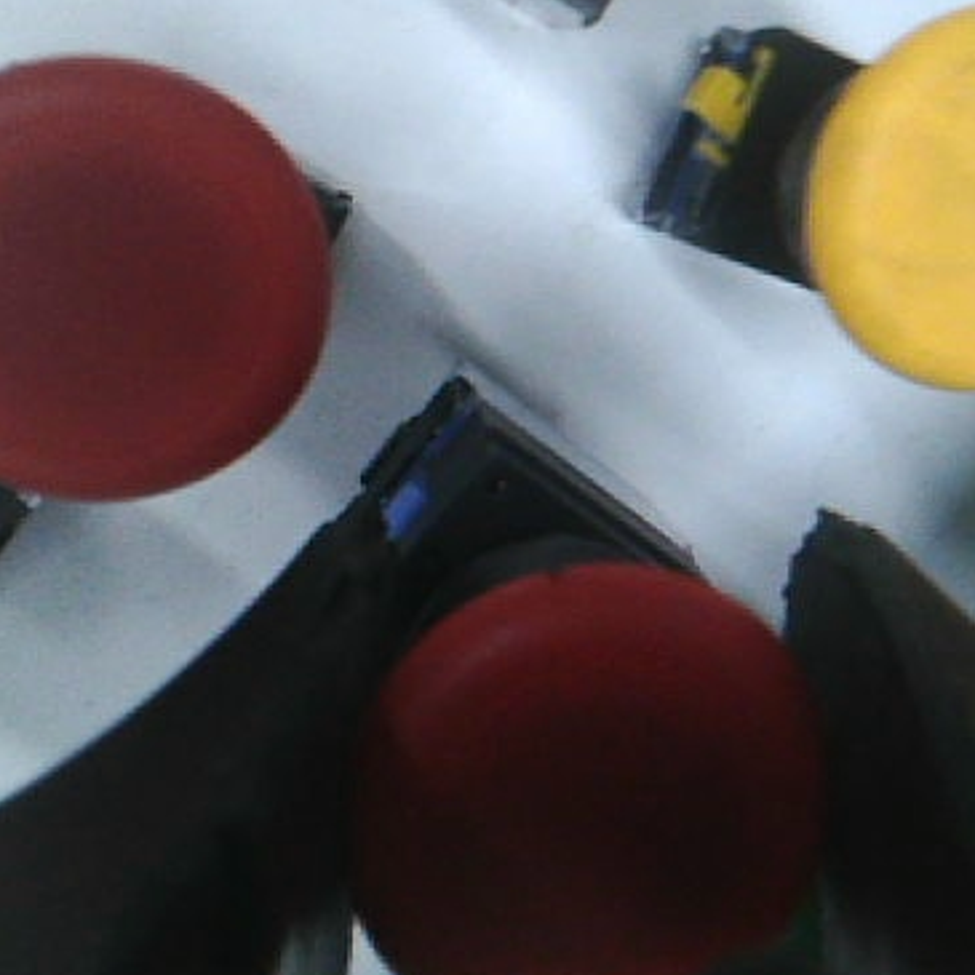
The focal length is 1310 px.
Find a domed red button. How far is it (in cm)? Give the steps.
Pixel: (589, 789)
Edge pixels: (359, 789), (821, 789)
Apparent size = 821 − 359 = 462 px
True size ≈ 3.6 cm
Depth = focal length × true size ÷ apparent size = 1310 × 3.6 ÷ 462 = 10.2 cm
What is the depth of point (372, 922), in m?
0.098
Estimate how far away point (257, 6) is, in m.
0.180
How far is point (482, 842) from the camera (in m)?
0.098
